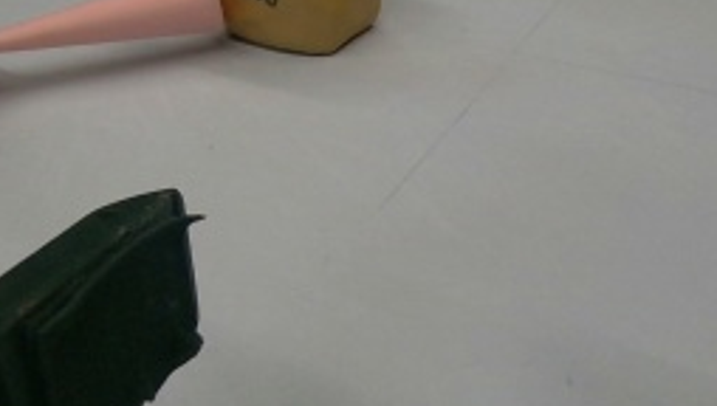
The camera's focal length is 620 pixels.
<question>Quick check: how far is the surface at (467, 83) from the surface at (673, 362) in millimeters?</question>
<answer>156</answer>
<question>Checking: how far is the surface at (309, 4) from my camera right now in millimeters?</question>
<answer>281</answer>
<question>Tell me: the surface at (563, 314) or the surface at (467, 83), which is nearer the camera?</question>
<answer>surface at (563, 314)</answer>
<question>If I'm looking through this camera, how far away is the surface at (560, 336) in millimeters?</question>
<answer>159</answer>
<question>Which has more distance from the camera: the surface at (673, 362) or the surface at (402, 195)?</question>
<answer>surface at (402, 195)</answer>
